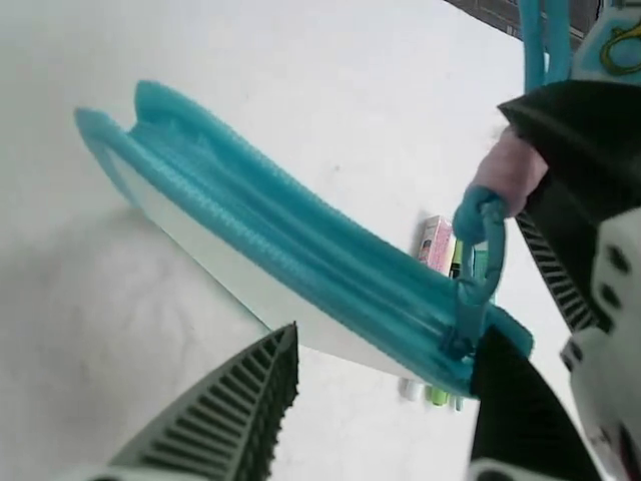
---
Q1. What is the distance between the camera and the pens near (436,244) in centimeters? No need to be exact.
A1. 38 cm.

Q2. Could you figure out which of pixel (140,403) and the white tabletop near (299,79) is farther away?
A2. The white tabletop near (299,79).

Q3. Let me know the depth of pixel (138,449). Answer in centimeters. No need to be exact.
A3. 8 cm.

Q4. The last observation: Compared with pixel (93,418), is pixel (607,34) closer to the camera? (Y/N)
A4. Y.

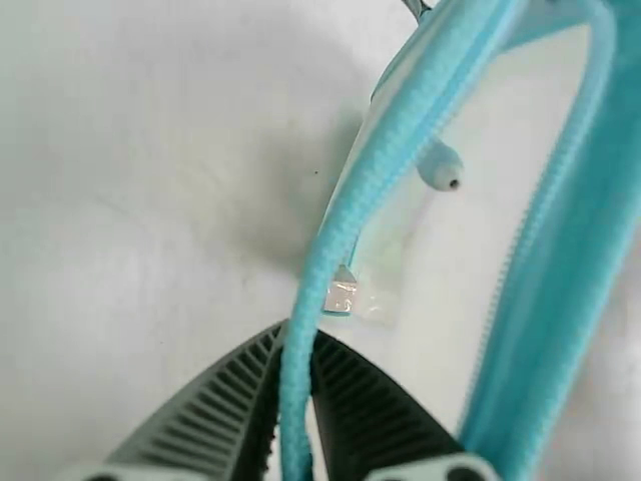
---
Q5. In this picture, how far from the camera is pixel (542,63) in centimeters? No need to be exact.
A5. 27 cm.

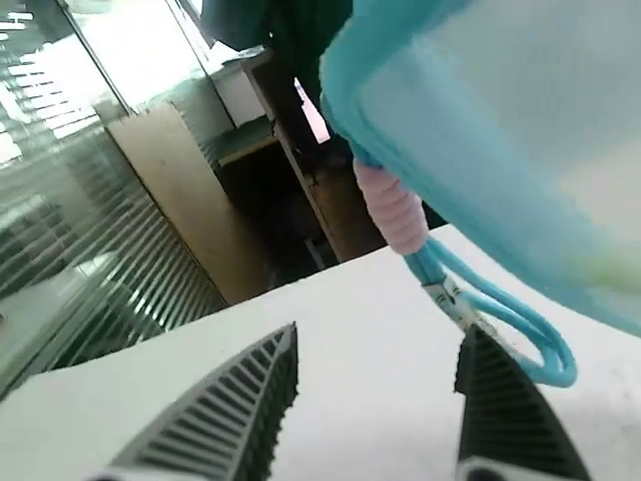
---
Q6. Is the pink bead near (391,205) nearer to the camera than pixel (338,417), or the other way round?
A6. The pink bead near (391,205).

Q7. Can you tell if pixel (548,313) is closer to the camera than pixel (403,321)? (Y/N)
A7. Y.

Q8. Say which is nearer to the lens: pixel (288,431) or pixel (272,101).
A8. Pixel (288,431).

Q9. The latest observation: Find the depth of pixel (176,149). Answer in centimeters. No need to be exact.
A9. 152 cm.

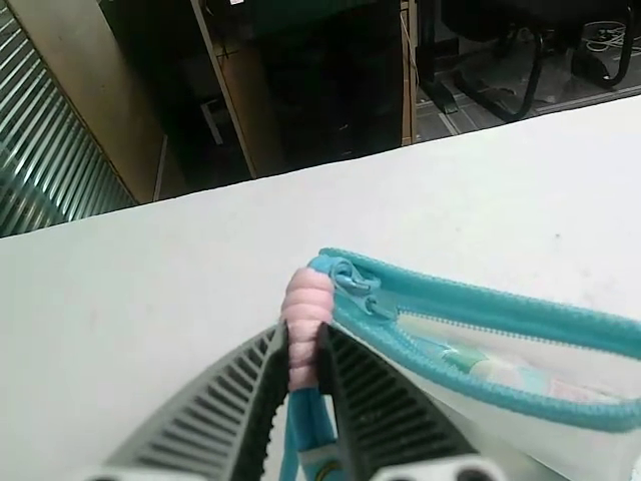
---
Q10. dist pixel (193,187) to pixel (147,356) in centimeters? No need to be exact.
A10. 162 cm.

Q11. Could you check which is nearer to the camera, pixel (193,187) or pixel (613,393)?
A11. Pixel (613,393).

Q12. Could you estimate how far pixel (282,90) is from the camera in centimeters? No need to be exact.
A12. 131 cm.

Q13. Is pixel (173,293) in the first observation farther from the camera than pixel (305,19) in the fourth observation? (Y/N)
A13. N.

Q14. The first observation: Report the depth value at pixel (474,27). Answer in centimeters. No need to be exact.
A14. 42 cm.

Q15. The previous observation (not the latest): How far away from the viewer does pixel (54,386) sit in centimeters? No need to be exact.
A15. 55 cm.

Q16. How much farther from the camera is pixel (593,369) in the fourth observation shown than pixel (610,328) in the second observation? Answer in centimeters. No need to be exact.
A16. 4 cm.

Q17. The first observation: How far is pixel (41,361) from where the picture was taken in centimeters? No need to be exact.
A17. 27 cm.

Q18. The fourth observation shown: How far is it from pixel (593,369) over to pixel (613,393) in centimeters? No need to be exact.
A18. 2 cm.

